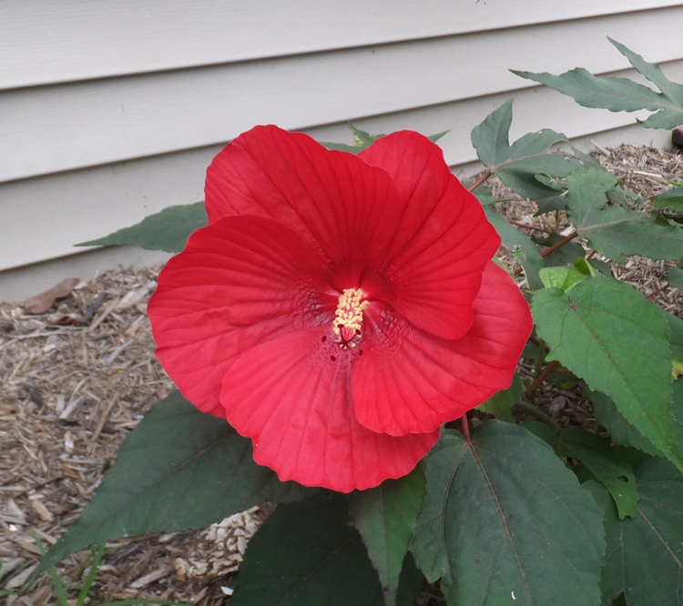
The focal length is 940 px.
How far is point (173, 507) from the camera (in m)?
0.496
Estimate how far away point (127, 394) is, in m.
0.821
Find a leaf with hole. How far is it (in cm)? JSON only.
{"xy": [602, 466], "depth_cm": 60.4}
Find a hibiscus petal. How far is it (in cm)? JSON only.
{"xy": [310, 416], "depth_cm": 47.0}
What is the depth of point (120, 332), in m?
0.902
